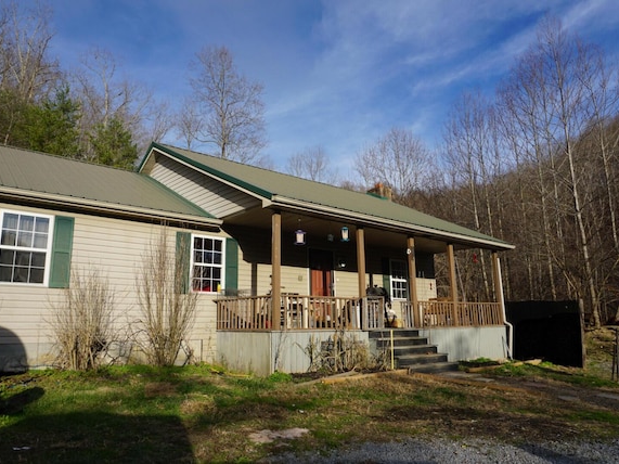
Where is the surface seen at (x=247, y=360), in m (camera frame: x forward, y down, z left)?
(9.35, 2.61, 1.26)

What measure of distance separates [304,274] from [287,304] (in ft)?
12.8

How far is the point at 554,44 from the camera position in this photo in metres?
20.5

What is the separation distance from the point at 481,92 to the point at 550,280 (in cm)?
1128

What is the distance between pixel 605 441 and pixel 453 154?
23.5 meters

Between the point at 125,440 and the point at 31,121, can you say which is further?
the point at 31,121

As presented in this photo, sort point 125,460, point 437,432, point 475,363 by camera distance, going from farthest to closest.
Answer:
point 475,363
point 437,432
point 125,460

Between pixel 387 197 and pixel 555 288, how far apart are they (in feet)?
35.6

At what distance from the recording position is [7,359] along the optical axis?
7.93m

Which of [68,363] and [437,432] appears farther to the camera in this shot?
[68,363]

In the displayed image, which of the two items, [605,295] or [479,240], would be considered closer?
[479,240]

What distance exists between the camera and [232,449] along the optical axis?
4.40m

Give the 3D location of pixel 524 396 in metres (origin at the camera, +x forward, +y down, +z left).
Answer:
(7.46, 2.62, -3.41)

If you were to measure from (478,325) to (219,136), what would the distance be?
18617 millimetres

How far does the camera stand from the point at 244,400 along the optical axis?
6.69m

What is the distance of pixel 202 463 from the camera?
401 centimetres

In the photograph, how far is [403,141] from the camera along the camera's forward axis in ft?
100

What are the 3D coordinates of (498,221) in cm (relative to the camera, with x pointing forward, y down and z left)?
(2530, -56, -1019)

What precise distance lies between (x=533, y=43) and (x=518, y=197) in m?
7.65

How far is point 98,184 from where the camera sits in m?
10.4

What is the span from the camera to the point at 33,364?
8169 millimetres

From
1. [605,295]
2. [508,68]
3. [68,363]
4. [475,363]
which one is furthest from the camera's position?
[508,68]

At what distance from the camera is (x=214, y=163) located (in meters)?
12.4
